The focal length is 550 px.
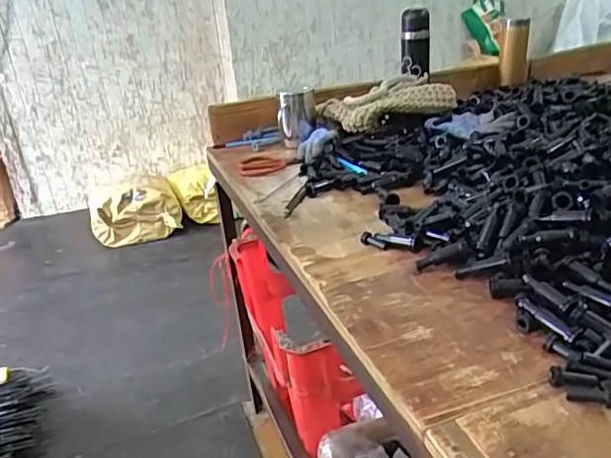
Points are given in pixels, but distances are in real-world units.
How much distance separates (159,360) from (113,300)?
48.3 cm

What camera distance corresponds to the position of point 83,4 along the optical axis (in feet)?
8.220

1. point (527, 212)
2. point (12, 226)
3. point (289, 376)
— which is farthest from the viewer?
point (12, 226)

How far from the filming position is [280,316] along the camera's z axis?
1307 millimetres

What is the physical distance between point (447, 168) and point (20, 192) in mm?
2309

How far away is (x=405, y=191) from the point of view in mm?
885

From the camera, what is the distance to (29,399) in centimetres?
152.1

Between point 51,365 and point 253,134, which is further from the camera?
point 51,365

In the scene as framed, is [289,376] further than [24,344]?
No

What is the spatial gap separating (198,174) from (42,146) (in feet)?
2.381

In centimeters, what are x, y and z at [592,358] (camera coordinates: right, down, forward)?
(25.5, 11.6, 49.3)

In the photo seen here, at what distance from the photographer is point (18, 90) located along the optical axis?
246.0cm

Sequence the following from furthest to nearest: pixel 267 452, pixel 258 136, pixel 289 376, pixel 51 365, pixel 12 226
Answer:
pixel 12 226, pixel 51 365, pixel 267 452, pixel 258 136, pixel 289 376

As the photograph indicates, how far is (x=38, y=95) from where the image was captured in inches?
96.86

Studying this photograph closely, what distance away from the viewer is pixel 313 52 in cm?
262.4

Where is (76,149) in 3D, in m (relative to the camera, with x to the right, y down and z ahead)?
(-1.075, -0.374, 2.605)

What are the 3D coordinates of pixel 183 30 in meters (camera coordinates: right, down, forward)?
(-0.551, -0.899, 2.504)

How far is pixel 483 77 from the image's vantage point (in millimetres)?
1324

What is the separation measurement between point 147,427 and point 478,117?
1131mm

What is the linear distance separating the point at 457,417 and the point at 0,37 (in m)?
2.538

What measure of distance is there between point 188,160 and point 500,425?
244.3 cm

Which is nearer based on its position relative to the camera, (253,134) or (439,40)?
(253,134)

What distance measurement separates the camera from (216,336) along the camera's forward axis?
5.718 feet
